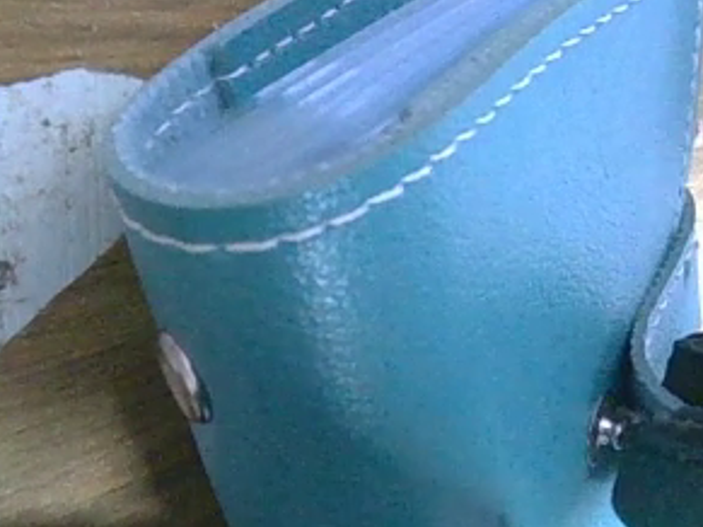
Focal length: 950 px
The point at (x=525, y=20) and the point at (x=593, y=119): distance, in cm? Approximately 1.2 cm.
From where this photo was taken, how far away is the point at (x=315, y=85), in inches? Depth: 2.8 in.
